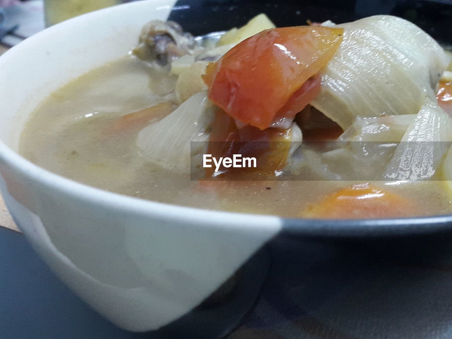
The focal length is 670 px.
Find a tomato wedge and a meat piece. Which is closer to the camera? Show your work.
Tomato wedge: pixel (272, 72), depth ≈ 19.7 cm
Meat piece: pixel (164, 42), depth ≈ 29.6 cm
Depths: 19.7 < 29.6
Answer: tomato wedge
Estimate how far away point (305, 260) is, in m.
0.146
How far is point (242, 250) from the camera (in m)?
0.144
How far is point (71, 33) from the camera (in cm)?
27.7
